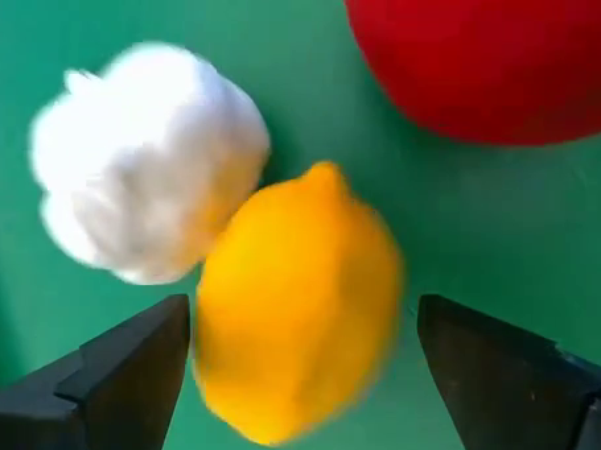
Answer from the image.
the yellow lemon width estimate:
57 mm.
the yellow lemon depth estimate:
88 mm.
